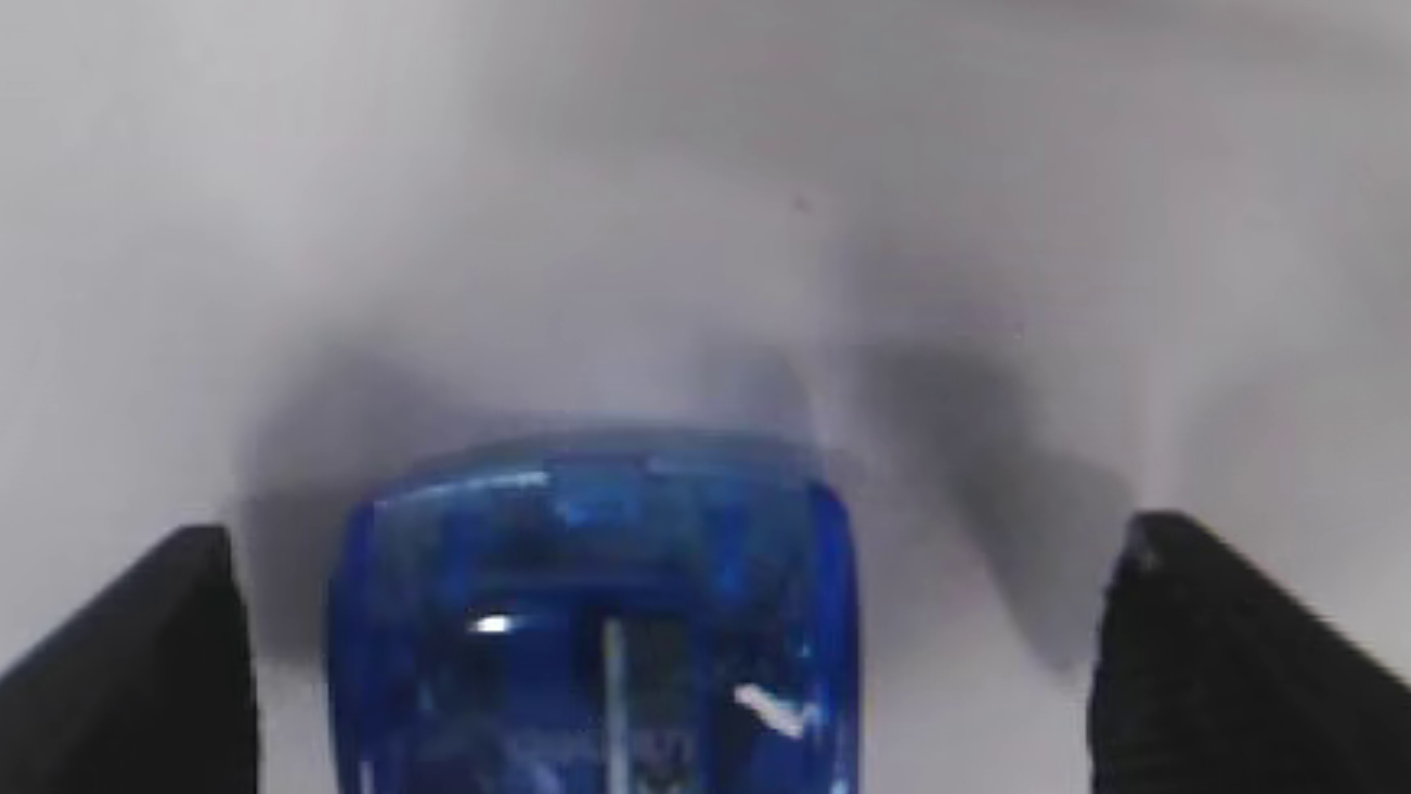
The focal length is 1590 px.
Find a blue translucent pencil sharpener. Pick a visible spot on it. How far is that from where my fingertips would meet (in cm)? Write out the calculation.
Where the fingertips would meet: pixel (664, 567), depth ≈ 12.1 cm
Blue translucent pencil sharpener: pixel (596, 636), depth ≈ 10.6 cm
Forward = object depth - fingertip depth = 10.6 - 12.1 = -1.5 cm
Right of the fingertips ≈ -0.4 cm
Down from the fingertips ≈ 0.1 cm
Distance = sqrt(forward^2 + right^2 + down^2) = sqrt((-1.5)^2 + (-0.4)^2 + 0.1^2) = 1.6 cm
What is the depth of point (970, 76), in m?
0.110
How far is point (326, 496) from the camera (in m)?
0.121
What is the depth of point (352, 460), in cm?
12.0
